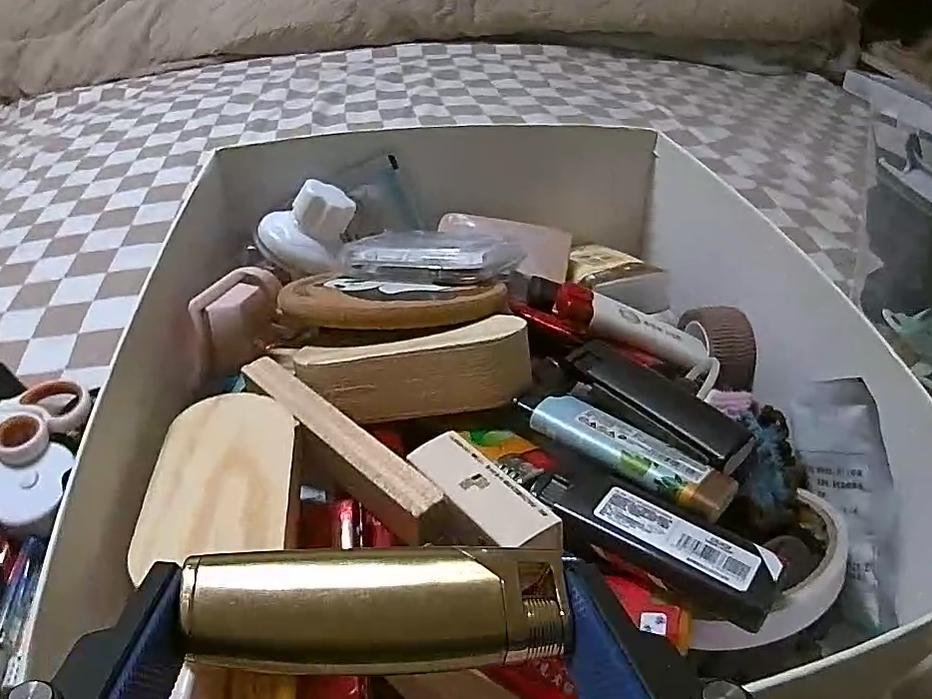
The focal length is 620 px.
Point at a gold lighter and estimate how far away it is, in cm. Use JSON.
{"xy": [383, 607], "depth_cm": 10.3}
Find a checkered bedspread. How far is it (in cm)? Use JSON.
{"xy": [7, 233], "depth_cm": 50.6}
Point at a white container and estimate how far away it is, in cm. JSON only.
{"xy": [628, 188], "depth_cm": 33.1}
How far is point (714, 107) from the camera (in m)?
0.663
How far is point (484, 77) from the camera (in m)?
0.729
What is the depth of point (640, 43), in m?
0.800
